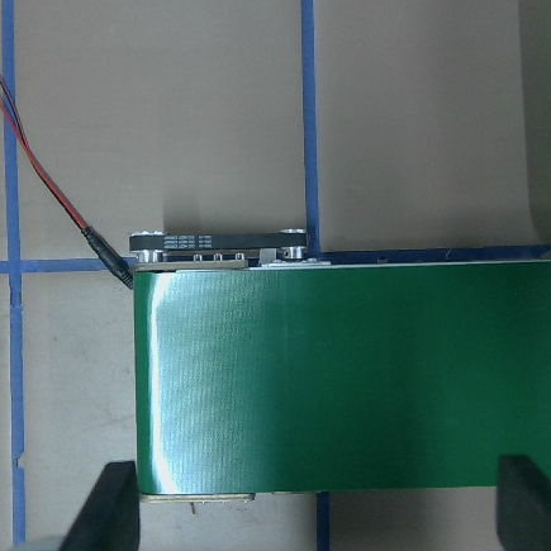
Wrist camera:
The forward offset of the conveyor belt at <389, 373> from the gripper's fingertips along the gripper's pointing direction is 22.9 centimetres.
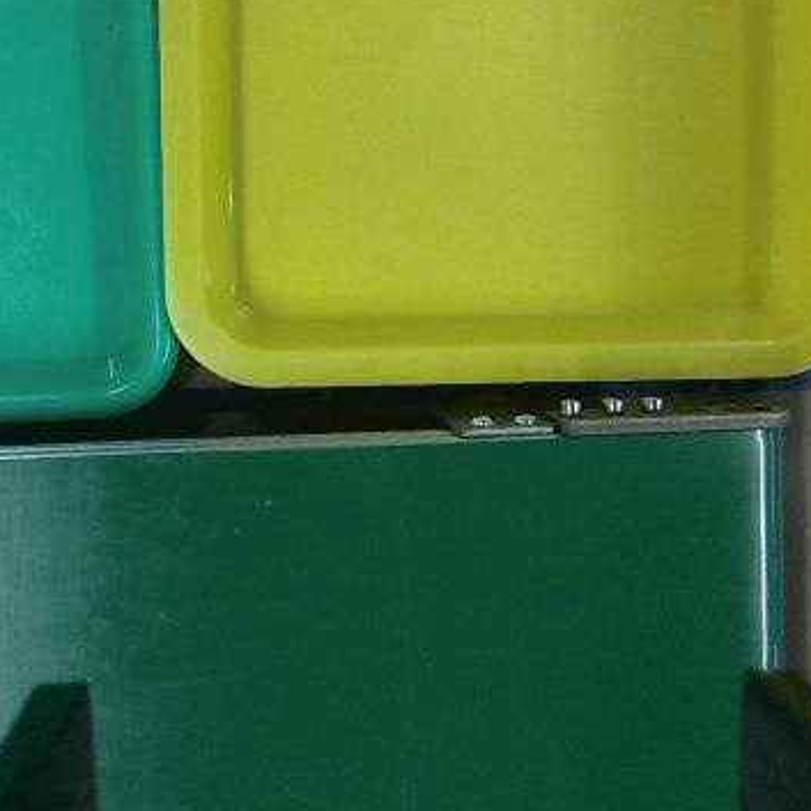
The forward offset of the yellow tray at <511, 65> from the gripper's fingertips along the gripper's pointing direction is 27.6 centimetres.
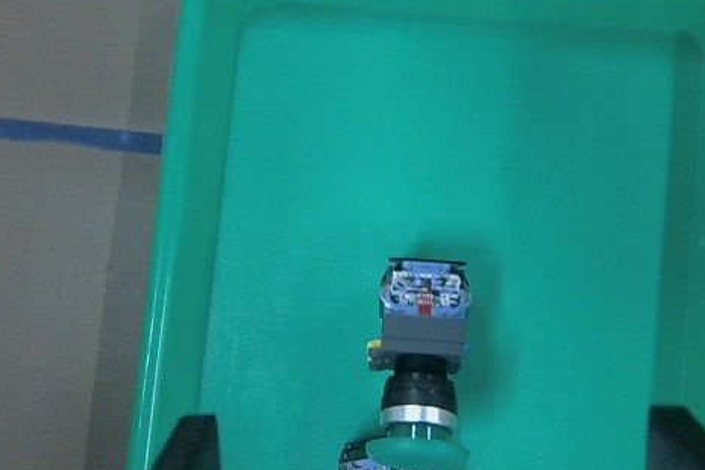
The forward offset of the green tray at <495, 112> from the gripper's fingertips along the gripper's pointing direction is 16.7 centimetres.
